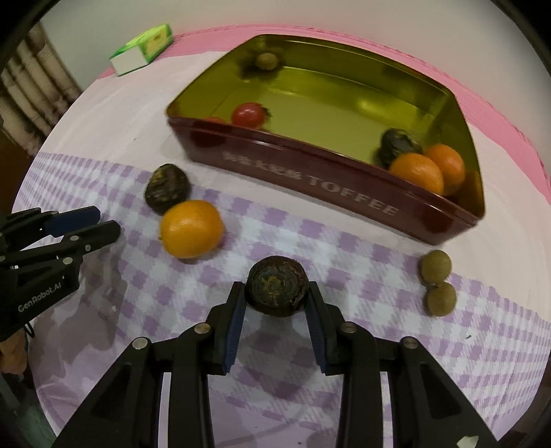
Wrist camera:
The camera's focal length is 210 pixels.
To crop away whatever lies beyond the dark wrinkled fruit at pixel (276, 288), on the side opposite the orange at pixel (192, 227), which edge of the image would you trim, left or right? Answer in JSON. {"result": "right"}
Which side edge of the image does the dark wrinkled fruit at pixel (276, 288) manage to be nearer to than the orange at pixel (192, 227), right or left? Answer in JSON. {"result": "right"}
